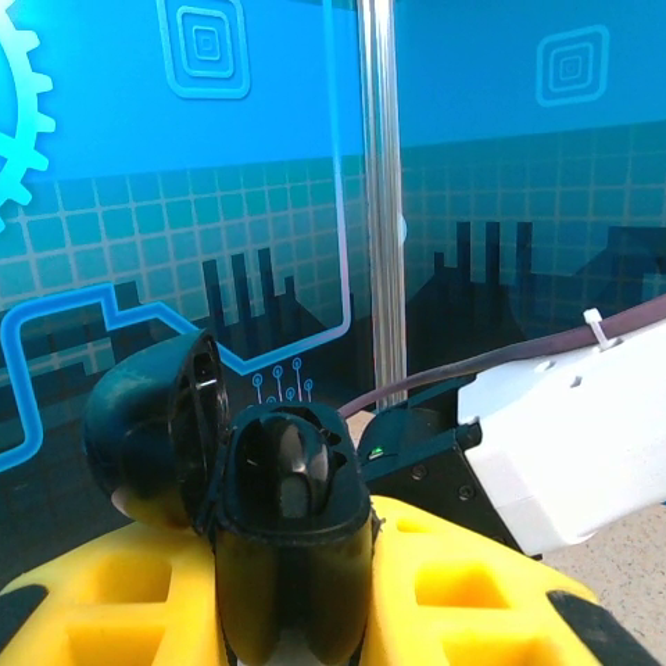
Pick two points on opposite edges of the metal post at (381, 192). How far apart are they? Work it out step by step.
True size ≈ 5.1 cm
Opposite edges: (367, 193), (402, 192)
Size in pixels = √((402 − 367)² + (193 − 192)²) = 35 px
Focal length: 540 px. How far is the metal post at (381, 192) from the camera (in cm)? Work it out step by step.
Depth = focal length × true size / size in pixels = 540 × 5.1 / 35 = 78.7 cm
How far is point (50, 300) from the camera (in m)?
0.526
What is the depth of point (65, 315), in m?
0.539
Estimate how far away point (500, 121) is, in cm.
67.8
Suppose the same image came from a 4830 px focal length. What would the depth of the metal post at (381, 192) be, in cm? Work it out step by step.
Depth = focal length × true size / size in pixels = 4830 × 5.1 / 35 = 703.8 cm
